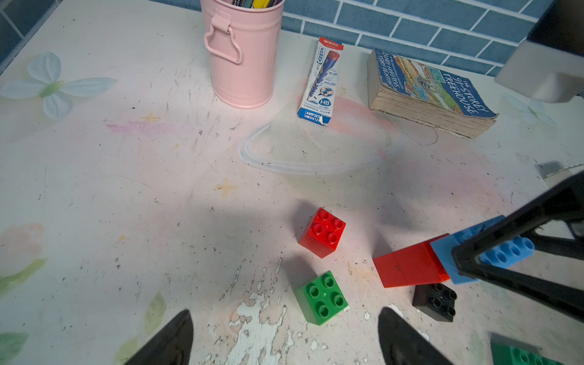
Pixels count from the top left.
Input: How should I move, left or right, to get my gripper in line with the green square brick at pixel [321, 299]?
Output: right
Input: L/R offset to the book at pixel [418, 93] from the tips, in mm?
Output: 218 mm to the right
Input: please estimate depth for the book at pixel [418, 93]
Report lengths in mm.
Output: 335 mm
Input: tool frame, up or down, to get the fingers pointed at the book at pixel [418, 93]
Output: up
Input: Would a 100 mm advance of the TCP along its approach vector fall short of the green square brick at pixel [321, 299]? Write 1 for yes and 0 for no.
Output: 0
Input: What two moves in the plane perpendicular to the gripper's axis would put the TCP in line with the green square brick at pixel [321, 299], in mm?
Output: 31 mm to the right, 70 mm down
